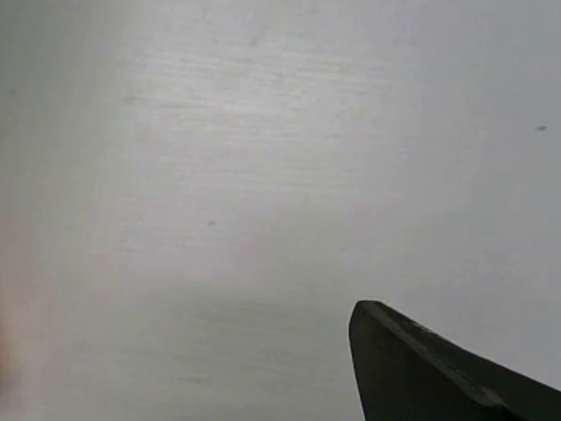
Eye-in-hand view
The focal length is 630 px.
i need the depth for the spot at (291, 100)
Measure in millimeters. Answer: Approx. 323 millimetres.
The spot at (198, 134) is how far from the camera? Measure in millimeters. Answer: Approx. 322 millimetres.
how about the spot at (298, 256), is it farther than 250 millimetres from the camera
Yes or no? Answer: Yes.
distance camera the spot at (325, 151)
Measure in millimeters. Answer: Approx. 321 millimetres.
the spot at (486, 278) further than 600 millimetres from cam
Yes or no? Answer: No.
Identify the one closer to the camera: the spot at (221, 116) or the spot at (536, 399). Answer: The spot at (536, 399).
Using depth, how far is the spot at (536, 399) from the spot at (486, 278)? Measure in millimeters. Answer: Approx. 234 millimetres.
